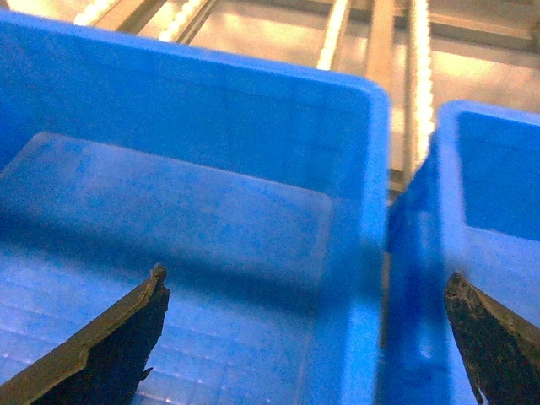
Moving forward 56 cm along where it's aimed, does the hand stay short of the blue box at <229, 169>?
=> no
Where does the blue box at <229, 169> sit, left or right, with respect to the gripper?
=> left
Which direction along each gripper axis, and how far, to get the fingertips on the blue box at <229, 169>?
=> 7.1 cm left, 9.0 cm down and 30.4 cm forward
